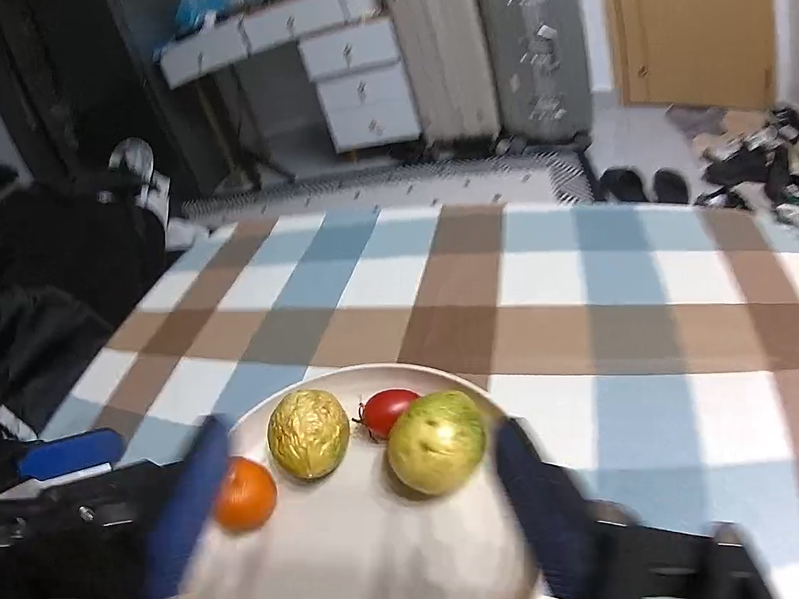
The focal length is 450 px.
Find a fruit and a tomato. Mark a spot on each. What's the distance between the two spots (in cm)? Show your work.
Fruit: pixel (439, 435), depth ~ 20.6 cm
Tomato: pixel (246, 501), depth ~ 22.4 cm
Offset in the image plane ~ 11.1 cm
Depth offset = 22.4 - 20.6 = 1.8 cm
Total distance = sqrt(offset in the image plane**2 + depth offset**2) = sqrt(11.1**2 + 1.8**2) = 11.2 cm
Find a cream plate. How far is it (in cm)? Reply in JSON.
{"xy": [370, 596], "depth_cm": 19.4}
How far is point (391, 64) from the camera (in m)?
1.562
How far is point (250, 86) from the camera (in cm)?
220.5
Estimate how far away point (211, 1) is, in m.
1.701
